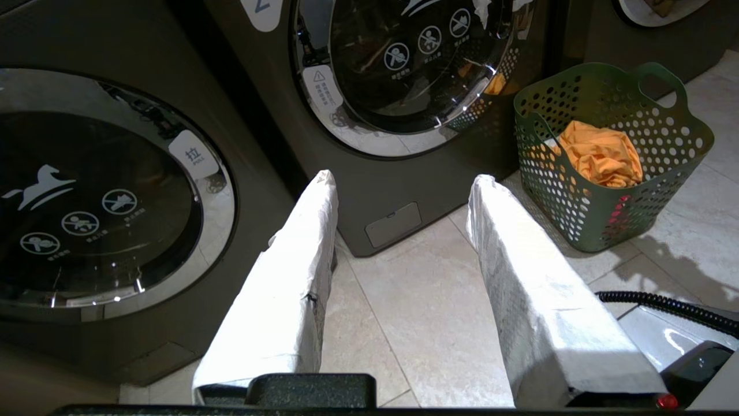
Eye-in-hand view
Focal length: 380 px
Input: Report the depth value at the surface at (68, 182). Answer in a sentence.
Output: I'd estimate 60.1 cm.
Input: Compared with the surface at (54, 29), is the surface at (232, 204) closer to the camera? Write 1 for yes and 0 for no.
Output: 0
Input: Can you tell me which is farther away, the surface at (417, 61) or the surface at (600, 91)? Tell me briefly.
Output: Looks like the surface at (600, 91).
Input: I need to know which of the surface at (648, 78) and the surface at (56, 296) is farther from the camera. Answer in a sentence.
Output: It would be the surface at (648, 78).
